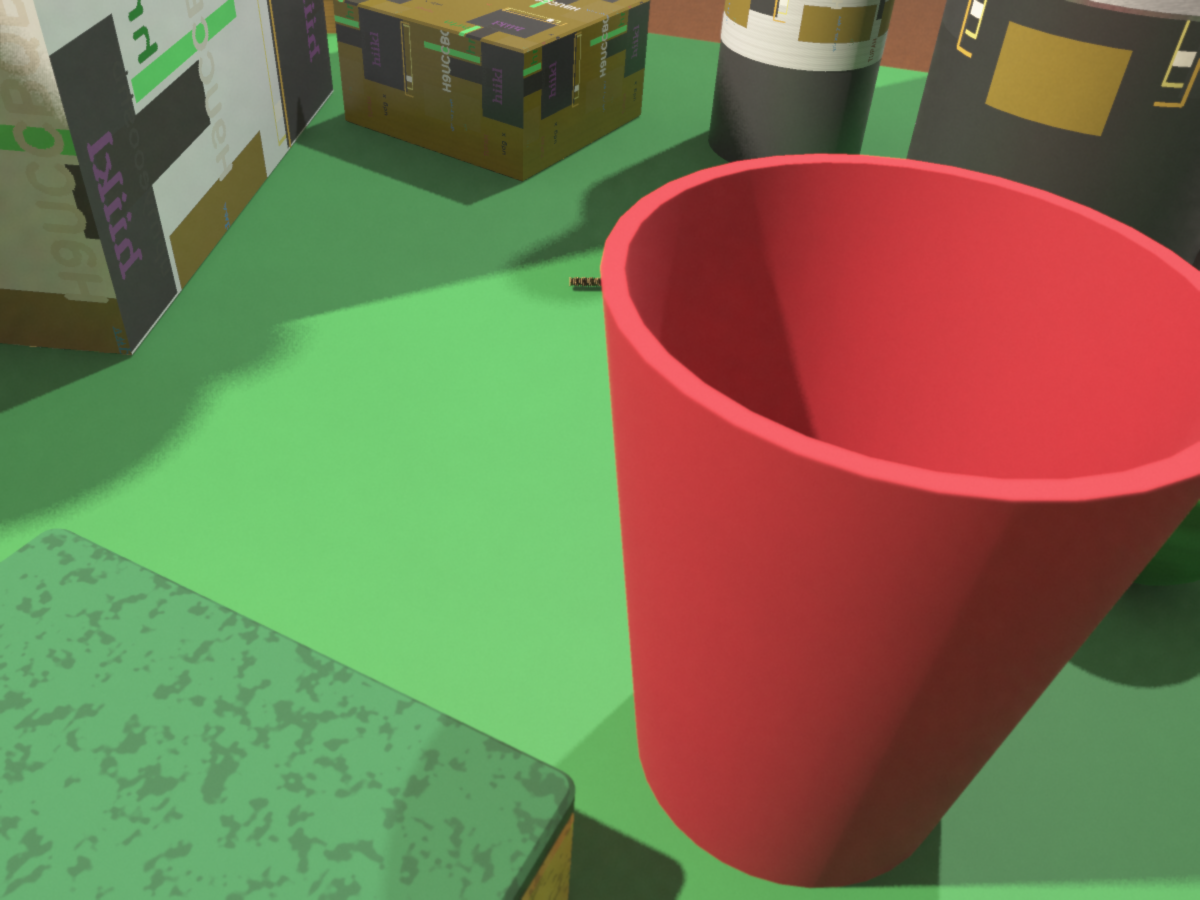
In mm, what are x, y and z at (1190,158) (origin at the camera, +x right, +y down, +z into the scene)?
(126, -62, 219)

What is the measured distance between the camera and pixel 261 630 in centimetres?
16.3

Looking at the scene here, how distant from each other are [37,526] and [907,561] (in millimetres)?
193

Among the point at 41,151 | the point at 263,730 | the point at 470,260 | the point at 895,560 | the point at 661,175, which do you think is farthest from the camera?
the point at 661,175

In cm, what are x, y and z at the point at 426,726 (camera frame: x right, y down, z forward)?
(-2.5, 4.1, 15.1)

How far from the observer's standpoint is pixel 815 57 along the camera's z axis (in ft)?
1.171

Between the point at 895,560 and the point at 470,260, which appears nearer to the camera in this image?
the point at 895,560

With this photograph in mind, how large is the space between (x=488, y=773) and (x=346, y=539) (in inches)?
3.67

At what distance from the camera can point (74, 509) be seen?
228 mm

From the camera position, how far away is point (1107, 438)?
0.484ft

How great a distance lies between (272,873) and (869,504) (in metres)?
0.090

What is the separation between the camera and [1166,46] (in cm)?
20.4

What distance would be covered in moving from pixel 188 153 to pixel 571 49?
139 mm

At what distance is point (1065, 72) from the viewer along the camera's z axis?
21.3cm

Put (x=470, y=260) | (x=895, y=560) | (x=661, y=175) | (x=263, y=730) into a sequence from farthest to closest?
(x=661, y=175), (x=470, y=260), (x=263, y=730), (x=895, y=560)

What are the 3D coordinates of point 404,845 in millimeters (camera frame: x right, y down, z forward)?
(-26, 52, 136)

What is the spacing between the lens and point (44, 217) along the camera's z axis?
0.249m

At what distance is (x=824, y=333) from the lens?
0.570ft

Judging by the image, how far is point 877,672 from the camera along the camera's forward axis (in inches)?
4.79

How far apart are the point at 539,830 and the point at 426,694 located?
0.200 feet

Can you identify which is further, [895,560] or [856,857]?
[856,857]

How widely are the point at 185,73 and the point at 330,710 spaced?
0.214 meters

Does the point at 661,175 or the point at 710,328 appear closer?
the point at 710,328
